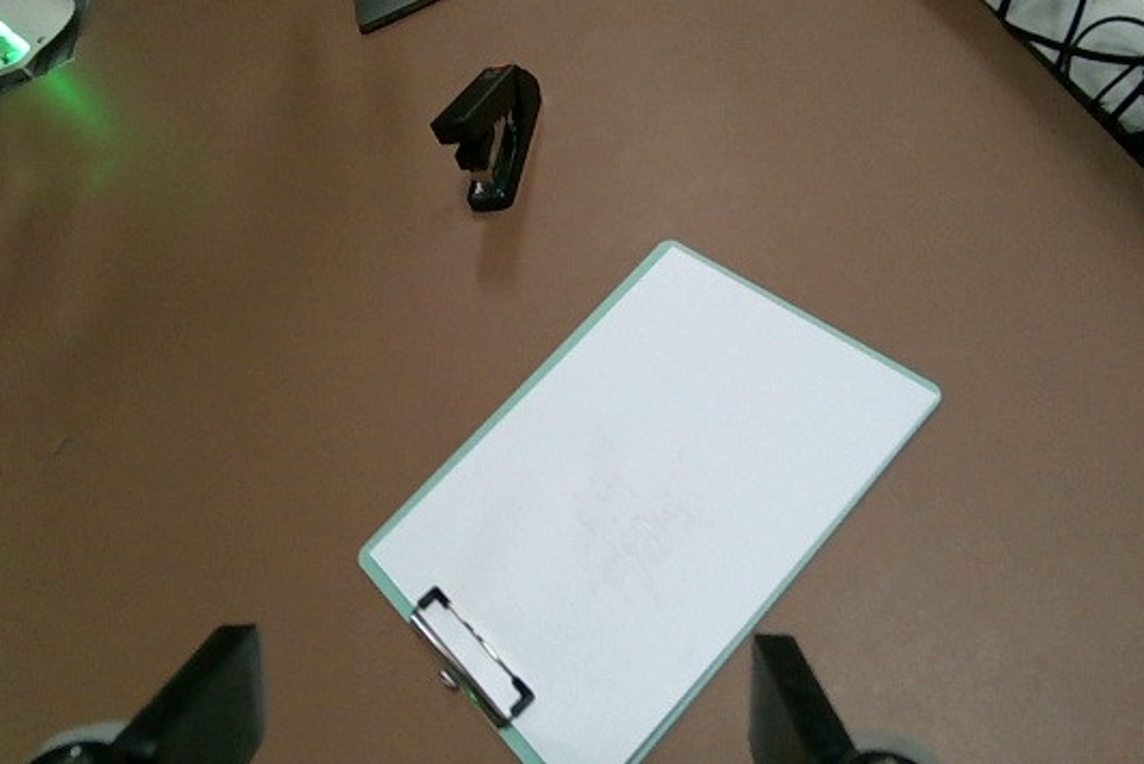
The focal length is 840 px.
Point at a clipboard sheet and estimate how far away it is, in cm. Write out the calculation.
Position in the image: (618, 526)
Edge pixels: (501, 655), (796, 310)
Apparent span = √((796 − 501)² + (655 − 310)²) = 454 px
Actual span ≈ 27.9 cm
Distance = focal length × actual span / apparent span = 840 × 27.9 / 454 = 51.6 cm
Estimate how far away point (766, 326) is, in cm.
53.7
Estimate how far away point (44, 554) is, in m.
0.631
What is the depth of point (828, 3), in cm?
69.0
